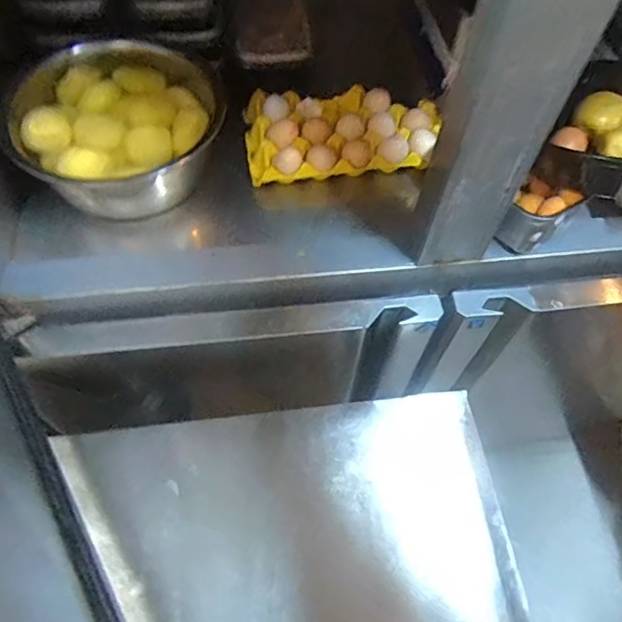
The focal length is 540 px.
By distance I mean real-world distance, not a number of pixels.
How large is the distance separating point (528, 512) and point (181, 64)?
1.31 meters

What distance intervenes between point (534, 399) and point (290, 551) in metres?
1.01

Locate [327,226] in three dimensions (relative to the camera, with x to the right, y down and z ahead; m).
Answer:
(0.023, -0.117, 0.739)

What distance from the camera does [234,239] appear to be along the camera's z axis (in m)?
0.71

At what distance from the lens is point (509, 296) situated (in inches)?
28.15

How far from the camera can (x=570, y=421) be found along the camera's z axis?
4.714 feet

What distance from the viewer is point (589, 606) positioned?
128.2 centimetres

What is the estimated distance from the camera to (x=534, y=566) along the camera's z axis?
1.32m

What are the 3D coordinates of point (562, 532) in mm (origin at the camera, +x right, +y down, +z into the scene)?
(641, 564, 1366)

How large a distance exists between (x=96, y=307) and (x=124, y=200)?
0.15m

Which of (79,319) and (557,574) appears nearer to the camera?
(79,319)

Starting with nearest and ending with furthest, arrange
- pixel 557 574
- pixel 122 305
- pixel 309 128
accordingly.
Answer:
pixel 122 305 → pixel 309 128 → pixel 557 574

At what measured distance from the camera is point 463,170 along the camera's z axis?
555 mm

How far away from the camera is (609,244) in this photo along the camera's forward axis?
0.72 metres

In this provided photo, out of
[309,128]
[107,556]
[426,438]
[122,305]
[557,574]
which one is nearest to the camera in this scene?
[107,556]

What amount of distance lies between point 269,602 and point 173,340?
1.080 ft

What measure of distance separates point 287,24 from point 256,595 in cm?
82.4

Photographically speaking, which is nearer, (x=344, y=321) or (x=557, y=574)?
(x=344, y=321)

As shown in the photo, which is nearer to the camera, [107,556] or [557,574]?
[107,556]

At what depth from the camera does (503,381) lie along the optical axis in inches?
56.97

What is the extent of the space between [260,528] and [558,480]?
41.81 inches

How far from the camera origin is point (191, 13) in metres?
0.75

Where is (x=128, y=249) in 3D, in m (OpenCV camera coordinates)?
(-0.252, -0.085, 0.743)
